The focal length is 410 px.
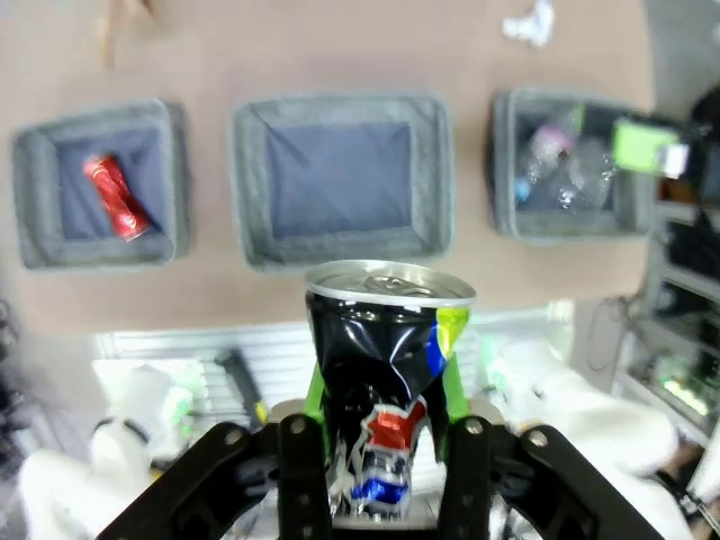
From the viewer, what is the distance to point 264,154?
546 mm

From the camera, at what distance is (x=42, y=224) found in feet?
1.677

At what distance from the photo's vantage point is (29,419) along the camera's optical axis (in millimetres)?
1582

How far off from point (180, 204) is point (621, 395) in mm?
2245

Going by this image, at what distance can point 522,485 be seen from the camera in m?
0.098

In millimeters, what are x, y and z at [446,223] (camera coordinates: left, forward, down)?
(-111, 546, -71)

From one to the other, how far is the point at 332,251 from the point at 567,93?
0.424m

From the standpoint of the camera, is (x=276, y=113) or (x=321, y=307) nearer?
(x=321, y=307)

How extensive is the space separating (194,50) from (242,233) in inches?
11.30

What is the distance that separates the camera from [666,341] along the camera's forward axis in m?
1.449

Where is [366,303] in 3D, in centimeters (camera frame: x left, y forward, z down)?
(0.0, 10.7, 0.7)

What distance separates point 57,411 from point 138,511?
7.377 feet

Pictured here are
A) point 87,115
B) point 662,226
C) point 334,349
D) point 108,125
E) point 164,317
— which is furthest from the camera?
point 662,226

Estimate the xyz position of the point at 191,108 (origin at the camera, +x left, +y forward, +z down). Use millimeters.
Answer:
(249, 520, -240)

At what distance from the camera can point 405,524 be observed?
0.267ft

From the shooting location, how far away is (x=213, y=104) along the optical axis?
1.713 feet

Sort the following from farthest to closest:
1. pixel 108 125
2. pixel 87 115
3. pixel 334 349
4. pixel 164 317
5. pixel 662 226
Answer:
pixel 662 226 > pixel 164 317 > pixel 108 125 > pixel 87 115 > pixel 334 349

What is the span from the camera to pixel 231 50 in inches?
19.79

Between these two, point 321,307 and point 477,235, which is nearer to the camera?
point 321,307

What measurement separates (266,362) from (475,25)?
2.377 feet

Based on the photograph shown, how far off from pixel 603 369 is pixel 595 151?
5.393ft

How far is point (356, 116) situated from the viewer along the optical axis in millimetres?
547

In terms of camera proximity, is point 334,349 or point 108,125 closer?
point 334,349
